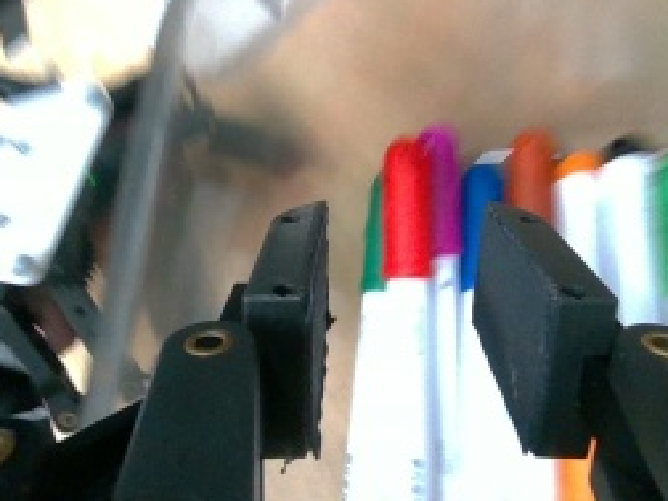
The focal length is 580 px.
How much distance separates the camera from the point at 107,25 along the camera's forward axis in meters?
0.35

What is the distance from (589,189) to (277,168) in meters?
0.14

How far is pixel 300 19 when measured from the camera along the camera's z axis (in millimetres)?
283

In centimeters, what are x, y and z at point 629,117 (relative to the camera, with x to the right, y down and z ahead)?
(10.9, -4.9, 20.7)

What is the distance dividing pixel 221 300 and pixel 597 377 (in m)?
0.21

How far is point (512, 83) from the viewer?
22.9 cm

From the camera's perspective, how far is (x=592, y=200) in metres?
0.19

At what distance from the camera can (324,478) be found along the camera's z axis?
23.1 centimetres

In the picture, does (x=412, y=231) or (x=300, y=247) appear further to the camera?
(x=412, y=231)

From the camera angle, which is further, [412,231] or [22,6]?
[22,6]

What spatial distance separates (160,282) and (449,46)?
0.17 meters

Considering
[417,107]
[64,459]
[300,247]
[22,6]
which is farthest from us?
[22,6]

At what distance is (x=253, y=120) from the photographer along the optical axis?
11.15 inches

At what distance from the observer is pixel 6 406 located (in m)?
0.60

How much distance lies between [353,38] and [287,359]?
222 mm

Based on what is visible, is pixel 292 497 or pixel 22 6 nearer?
pixel 292 497

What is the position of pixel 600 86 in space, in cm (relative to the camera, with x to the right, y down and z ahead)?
(10.1, -6.3, 21.4)

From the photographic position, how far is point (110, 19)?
0.35m

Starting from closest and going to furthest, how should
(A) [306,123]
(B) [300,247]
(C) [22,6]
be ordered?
(B) [300,247], (A) [306,123], (C) [22,6]

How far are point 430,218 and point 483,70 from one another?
0.261 ft

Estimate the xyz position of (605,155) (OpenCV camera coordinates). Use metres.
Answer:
(0.093, -0.033, 0.194)

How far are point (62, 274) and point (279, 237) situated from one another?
14.7 centimetres

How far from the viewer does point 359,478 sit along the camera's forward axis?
0.635 ft
